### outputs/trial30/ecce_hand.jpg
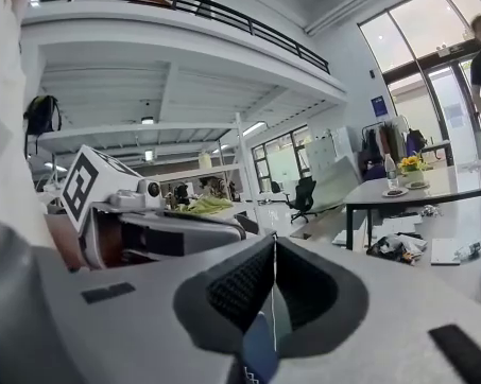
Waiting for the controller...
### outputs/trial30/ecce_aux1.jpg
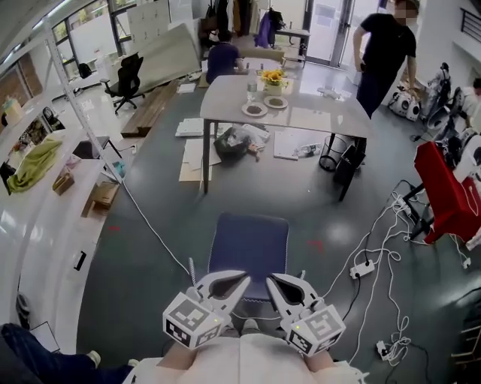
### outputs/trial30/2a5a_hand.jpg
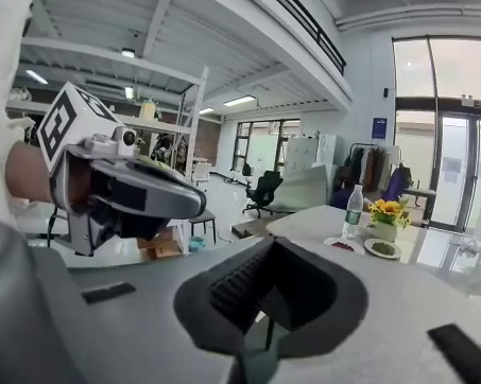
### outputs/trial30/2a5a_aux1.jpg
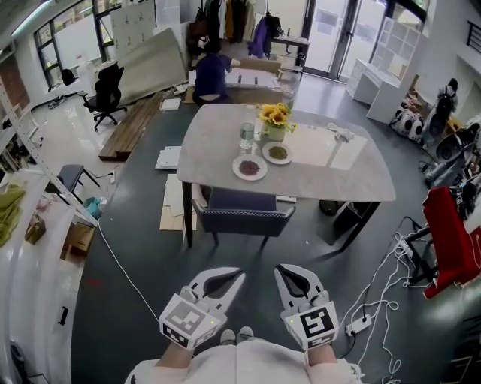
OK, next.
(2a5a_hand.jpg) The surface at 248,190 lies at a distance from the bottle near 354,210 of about 3.04m.
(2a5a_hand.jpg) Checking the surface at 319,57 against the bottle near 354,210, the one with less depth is the bottle near 354,210.
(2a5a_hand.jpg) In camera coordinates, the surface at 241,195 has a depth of 4.90m.
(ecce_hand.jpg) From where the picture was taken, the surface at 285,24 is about 2.55m away.
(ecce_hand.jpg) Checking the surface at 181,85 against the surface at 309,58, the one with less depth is the surface at 181,85.
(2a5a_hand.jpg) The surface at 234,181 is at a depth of 6.30m.
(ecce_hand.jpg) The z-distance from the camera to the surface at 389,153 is 2.35m.
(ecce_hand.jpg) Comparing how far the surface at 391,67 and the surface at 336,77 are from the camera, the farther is the surface at 336,77.
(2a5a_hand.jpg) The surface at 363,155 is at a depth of 2.48m.
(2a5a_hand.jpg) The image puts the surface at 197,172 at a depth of 4.51m.
